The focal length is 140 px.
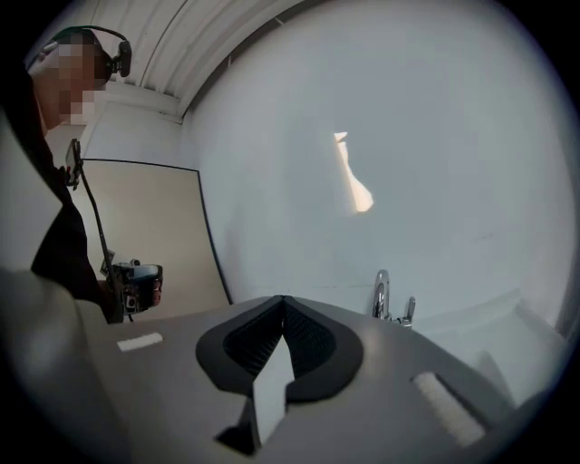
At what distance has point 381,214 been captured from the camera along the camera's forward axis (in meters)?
0.348

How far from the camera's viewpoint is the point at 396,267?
32.9 centimetres

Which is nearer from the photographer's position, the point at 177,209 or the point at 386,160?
the point at 386,160

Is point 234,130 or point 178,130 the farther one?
point 178,130

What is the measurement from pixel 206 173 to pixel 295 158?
0.719 metres

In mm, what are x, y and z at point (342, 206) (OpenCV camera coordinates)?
(174, -71, 410)

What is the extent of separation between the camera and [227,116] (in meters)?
0.731

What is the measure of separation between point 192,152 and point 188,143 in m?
0.194

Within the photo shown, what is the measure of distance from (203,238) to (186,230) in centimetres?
11.7

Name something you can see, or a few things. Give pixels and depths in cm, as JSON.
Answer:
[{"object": "faucet", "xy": [382, 294], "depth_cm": 26.0}]

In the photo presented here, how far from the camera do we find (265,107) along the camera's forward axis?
55.1cm

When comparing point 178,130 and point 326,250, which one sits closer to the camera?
point 326,250

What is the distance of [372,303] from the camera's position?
0.367m

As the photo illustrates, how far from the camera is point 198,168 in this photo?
36.20 inches

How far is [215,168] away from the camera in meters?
0.790

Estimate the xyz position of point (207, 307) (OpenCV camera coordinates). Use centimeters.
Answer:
(-44.2, 43.9, 63.9)

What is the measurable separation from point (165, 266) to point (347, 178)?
0.903 meters

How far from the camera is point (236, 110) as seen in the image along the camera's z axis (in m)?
0.674
